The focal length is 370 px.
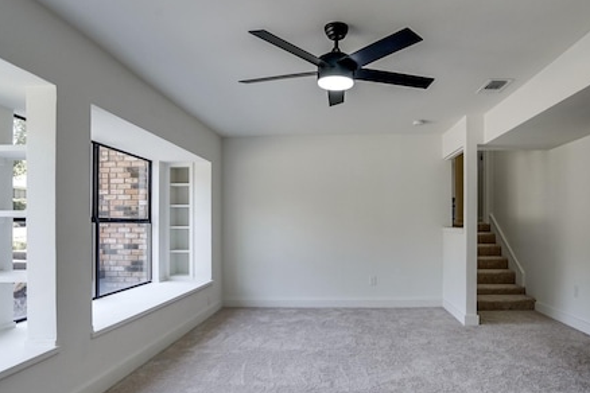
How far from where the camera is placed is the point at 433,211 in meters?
5.03

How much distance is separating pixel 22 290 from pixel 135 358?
3.22 ft

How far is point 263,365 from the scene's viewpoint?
301cm

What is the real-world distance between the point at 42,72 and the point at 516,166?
561cm

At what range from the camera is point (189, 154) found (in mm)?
4533

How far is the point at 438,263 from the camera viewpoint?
4943mm

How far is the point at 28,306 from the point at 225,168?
3.40 meters

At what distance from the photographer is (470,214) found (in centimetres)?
405

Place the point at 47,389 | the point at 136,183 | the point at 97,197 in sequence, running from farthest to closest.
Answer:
the point at 136,183 → the point at 97,197 → the point at 47,389

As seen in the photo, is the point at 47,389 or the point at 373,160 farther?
the point at 373,160

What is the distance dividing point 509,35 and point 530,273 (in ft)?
12.4

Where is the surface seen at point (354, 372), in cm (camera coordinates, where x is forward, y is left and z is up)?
(279, -49, -142)

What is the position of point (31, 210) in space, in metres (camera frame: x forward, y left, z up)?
(2.39, 1.55, -0.10)

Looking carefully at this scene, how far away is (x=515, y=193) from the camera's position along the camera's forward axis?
209 inches

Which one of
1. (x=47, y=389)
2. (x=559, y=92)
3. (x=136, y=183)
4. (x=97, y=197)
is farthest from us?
(x=136, y=183)

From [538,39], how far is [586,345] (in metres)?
2.89

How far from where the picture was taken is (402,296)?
4.96 meters

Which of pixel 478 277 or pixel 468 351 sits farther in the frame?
pixel 478 277

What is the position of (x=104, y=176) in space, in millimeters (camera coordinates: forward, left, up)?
(4106, 1939, 173)

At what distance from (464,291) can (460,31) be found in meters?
2.92

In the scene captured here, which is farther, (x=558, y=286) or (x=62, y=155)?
(x=558, y=286)

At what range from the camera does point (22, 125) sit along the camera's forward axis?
3.08 metres

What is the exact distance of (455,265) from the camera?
4.39m
